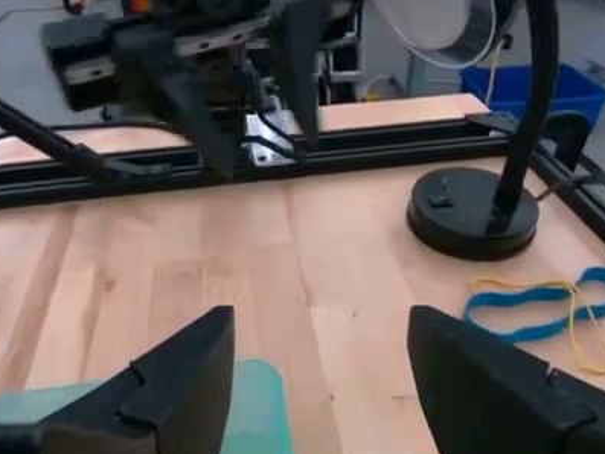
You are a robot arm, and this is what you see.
### Between the spot at [470, 433] and the spot at [122, 198], which is further from where the shot was taken?
the spot at [122, 198]

### Between the spot at [96, 105] and the spot at [44, 87], which is further from where the shot was taken?
the spot at [44, 87]

### Between the spot at [197, 104] and the spot at [72, 268], which is further from where the shot was taken?
the spot at [72, 268]

### From the camera's point of view, is the spot at [413, 34] more than 10 inches away?
yes

### I want to know how far the spot at [96, 105] is from the spot at [413, 34]. Answer in inches. Roughly is fine.
~9 inches

